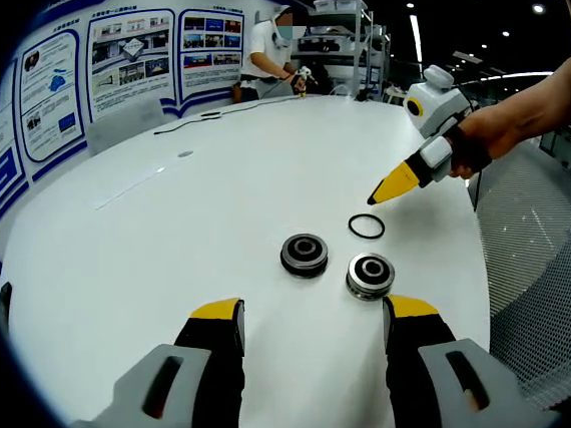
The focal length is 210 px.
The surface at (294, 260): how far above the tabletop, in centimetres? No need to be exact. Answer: Its height is 2 centimetres.
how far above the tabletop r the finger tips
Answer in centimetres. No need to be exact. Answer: The drop is 5 centimetres.
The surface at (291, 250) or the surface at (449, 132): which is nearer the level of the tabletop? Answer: It's the surface at (291, 250).
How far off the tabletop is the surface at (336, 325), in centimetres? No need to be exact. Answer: It's 0 centimetres up.
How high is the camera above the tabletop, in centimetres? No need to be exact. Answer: The camera is at 16 centimetres.
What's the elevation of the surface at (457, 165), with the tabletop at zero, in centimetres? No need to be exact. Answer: It's 8 centimetres up.
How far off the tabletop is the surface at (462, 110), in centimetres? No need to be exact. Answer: Its height is 15 centimetres.
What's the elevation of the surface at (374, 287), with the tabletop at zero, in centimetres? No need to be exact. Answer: It's 2 centimetres up.
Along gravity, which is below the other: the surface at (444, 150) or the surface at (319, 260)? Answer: It's the surface at (319, 260).
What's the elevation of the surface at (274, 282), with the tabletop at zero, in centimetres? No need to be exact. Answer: Its height is 0 centimetres.
